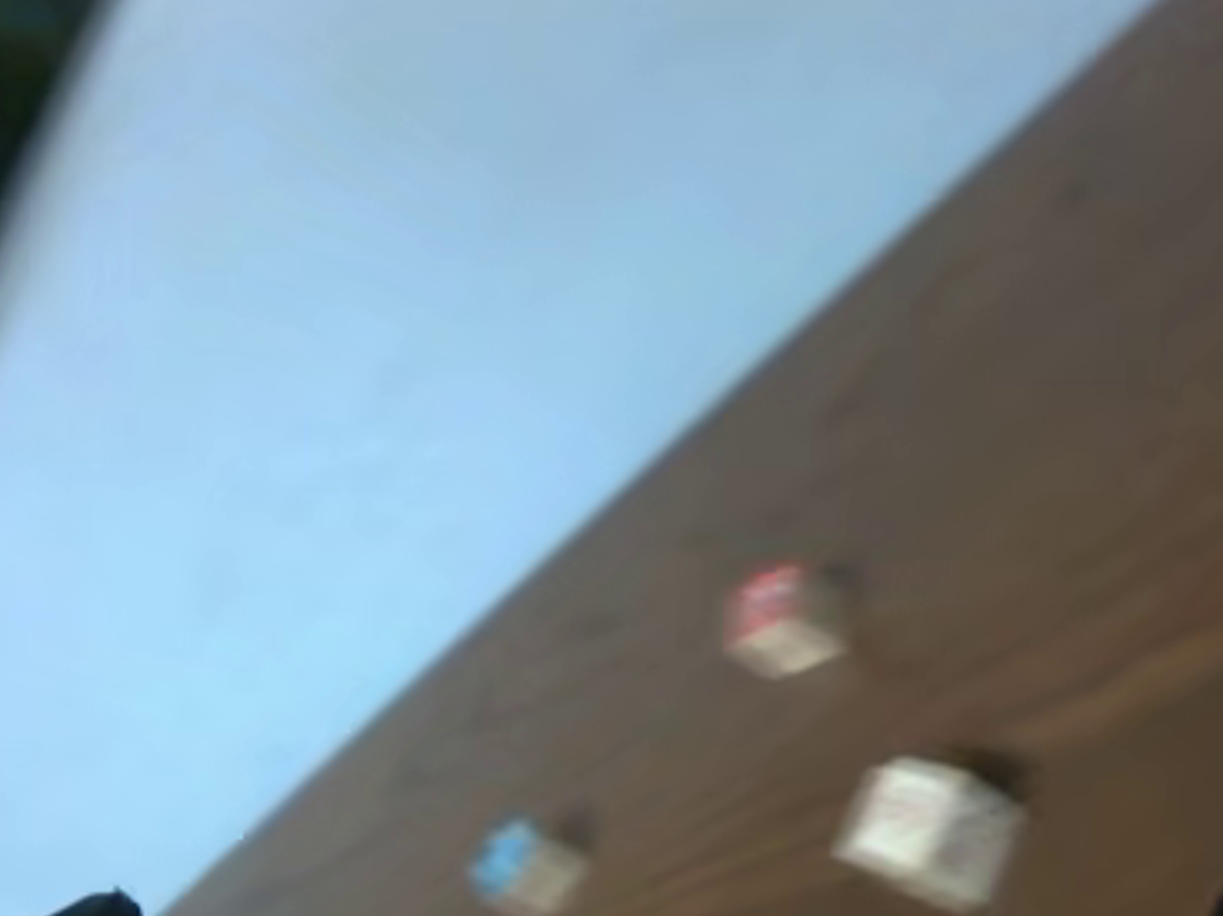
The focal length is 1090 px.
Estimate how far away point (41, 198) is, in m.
0.578
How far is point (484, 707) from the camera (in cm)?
65.3
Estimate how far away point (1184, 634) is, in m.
0.295
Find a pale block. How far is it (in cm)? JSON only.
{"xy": [928, 824], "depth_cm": 30.0}
